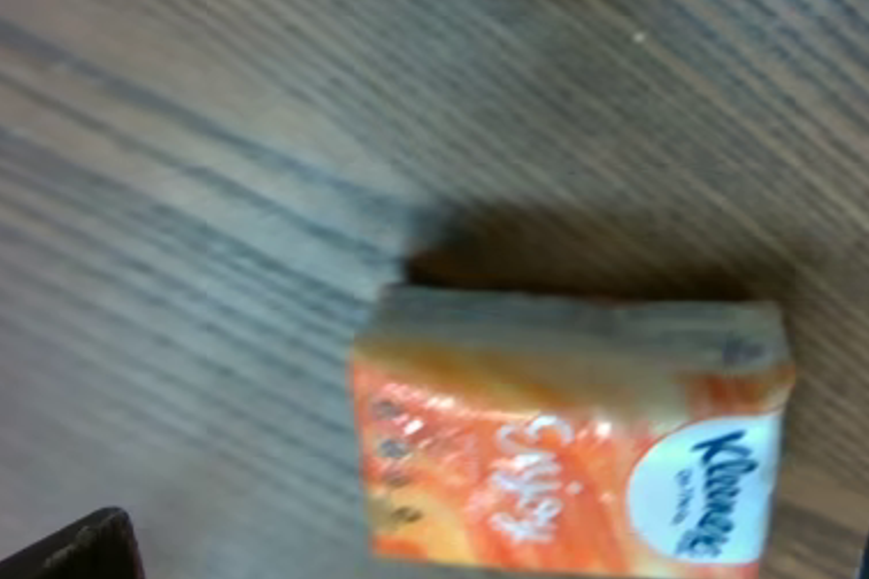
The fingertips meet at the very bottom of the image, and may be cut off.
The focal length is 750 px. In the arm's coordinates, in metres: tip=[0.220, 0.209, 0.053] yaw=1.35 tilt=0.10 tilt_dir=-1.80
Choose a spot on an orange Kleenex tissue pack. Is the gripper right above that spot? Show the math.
Orange Kleenex tissue pack: pixel (573, 442)
Where the gripper would land: (512, 422)
Gap right in the picture ≈ 0.010 m
Gap up in the picture ≈ -0.003 m
Picture right, in the arm's axes = (cos(yaw), sin(yaw)) = (cos(1.35), sin(1.35)) = (0.219, 0.976)
Picture up, in the arm's axes = (-sin(yaw), cos(yaw)) = (-0.976, 0.219)
Move = gap right × picture right + gap up × picture up = 0.010 × (0.219, 0.976) + (-0.003) × (-0.976, 0.219) = (0.005, 0.009) m
New position = tip + move = (0.220, 0.209) + (0.005, 0.009) = (0.225, 0.218) m
Length of the move = √(0.005² + 0.009²) = 0.010 m
Lined up (within 0.02 m)? 0.010 < 0.02, so yes
